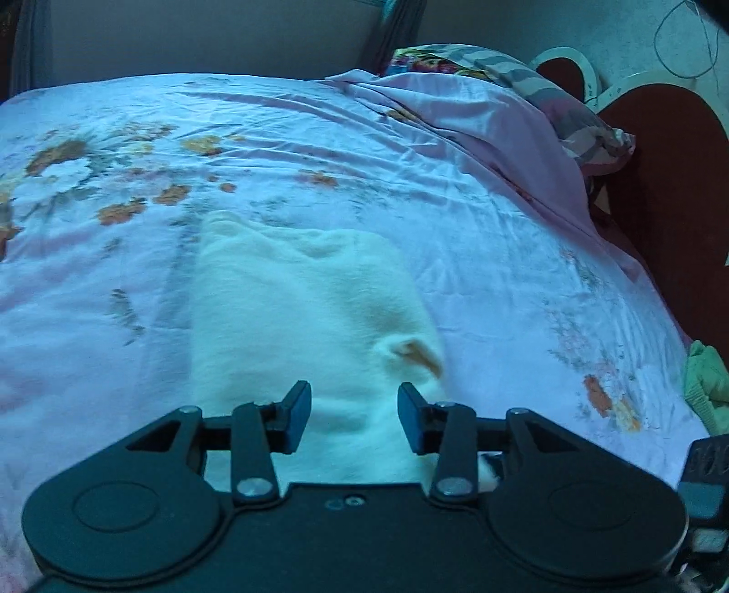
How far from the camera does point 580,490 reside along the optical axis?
5.1 centimetres

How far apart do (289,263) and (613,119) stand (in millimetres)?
1204

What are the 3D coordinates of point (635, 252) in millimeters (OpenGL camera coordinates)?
(833, 170, -750)

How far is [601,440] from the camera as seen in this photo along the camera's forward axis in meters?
0.29

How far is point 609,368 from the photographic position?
39.3cm

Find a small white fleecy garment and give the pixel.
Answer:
(301, 310)

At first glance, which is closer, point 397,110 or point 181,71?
point 397,110

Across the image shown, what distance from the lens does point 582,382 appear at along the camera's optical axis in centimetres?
34.8

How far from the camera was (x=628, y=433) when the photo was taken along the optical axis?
12.50 inches

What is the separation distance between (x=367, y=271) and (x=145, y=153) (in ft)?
1.27

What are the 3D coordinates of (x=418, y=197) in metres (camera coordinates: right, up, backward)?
(0.097, 0.174, -0.502)

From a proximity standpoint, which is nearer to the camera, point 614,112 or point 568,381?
point 568,381

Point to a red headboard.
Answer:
(675, 183)

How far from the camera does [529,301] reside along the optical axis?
1.375 ft

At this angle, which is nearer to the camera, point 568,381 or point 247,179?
point 568,381

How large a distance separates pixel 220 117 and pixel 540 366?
67.1 cm

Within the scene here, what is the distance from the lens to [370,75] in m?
0.83

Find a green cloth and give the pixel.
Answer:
[709,388]

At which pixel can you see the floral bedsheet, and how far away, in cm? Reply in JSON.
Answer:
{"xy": [501, 256], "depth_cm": 46.7}

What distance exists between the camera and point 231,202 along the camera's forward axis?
37.1cm

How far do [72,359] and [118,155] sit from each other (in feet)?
1.19
